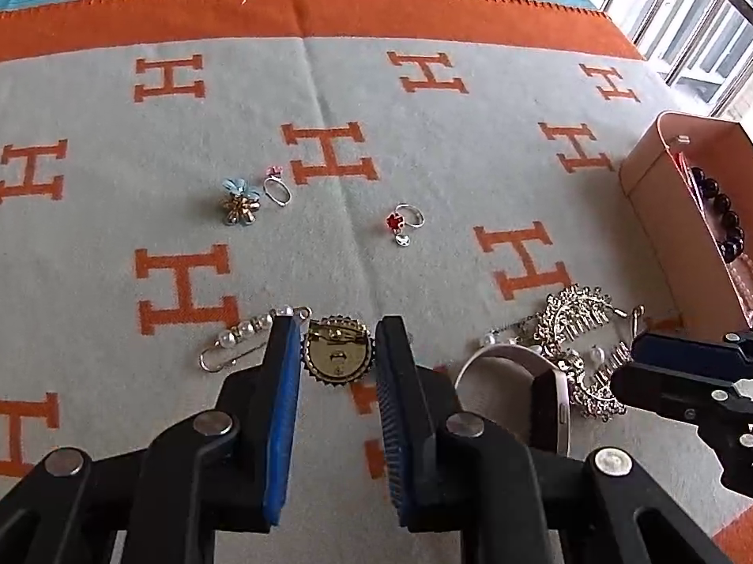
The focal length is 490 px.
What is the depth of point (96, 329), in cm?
19.8
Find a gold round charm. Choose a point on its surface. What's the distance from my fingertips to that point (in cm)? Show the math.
Where the fingertips would meet: at (328, 337), depth: about 13.1 cm
Gold round charm: at (338, 343), depth: about 13.0 cm
Forward = object depth - fingertip depth = 13.0 - 13.1 = -0.1 cm
Right of the fingertips: about 0.3 cm
Down from the fingertips: about 0.1 cm
Total distance = sqrt(forward^2 + right^2 + down^2) = sqrt((-0.1)^2 + 0.3^2 + 0.1^2) = 0.3 cm
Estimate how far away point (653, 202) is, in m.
0.26
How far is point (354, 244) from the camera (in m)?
0.24
